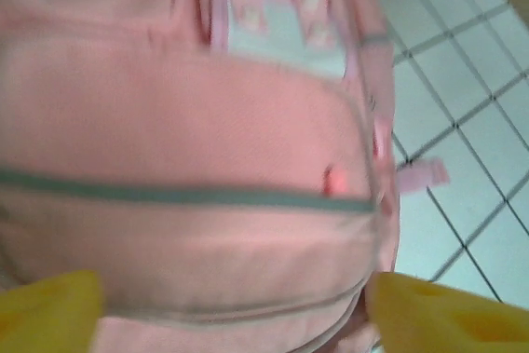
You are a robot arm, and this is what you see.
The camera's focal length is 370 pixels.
> does the grey strip fall within 18 centimeters of gripper tips
(yes/no)
Yes
> Should the TCP slide left or right to align with the backpack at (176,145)? Tell me briefly.
The backpack? left.
> So how far away from us is the backpack in this picture, in centimeters? Answer in a sentence.
Its depth is about 19.0 centimeters.
